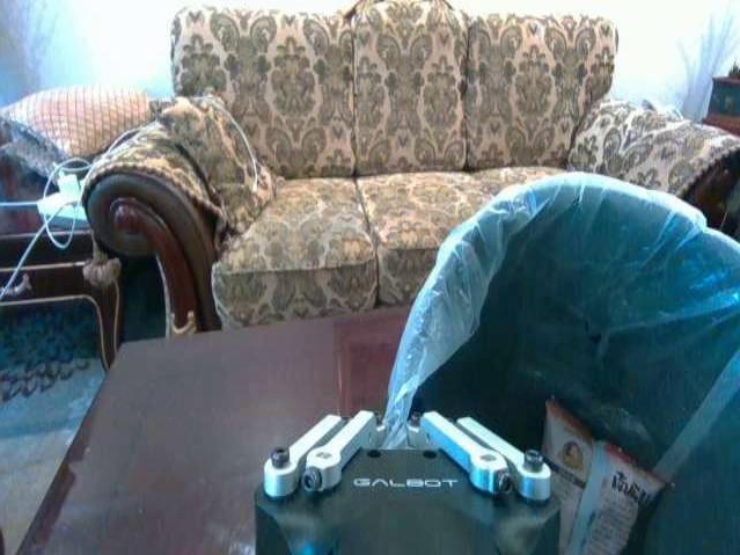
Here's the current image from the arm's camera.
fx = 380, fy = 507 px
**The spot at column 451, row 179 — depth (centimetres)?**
I'd say 162.6 cm.

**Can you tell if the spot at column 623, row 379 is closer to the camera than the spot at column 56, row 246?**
yes

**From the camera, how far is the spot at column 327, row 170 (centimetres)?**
The spot at column 327, row 170 sits about 164.4 cm away.

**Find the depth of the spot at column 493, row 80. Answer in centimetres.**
Approximately 168.4 cm.

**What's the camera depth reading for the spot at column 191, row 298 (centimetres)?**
Approximately 117.8 cm.

